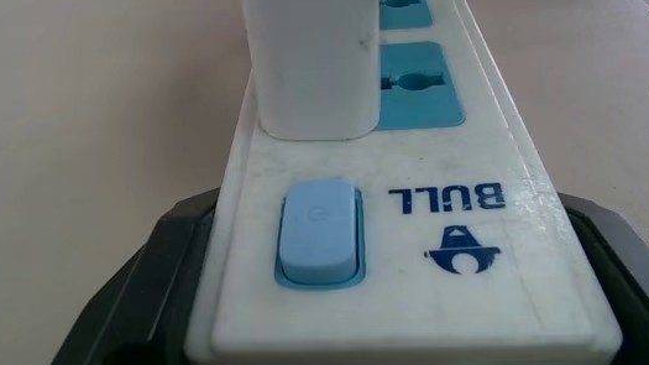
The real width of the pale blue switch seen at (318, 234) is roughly 0.012 m.
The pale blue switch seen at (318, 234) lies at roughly 0.070 m from the camera.
